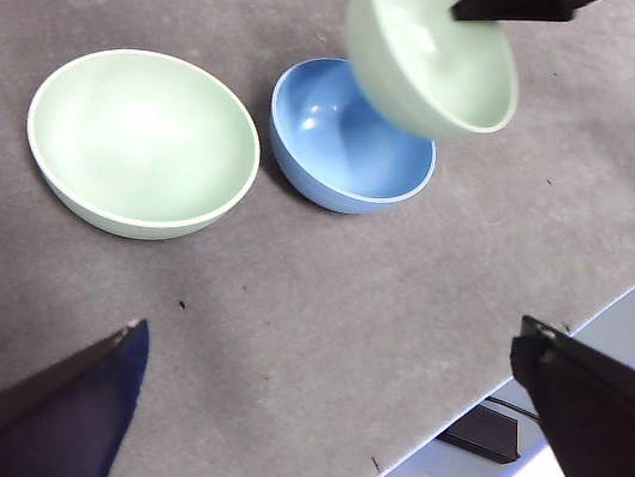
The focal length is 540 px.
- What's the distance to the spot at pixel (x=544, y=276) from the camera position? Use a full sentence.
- In camera coordinates, the spot at pixel (x=544, y=276) has a depth of 486 millimetres.
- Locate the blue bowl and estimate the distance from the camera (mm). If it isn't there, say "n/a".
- (x=345, y=141), 468 millimetres
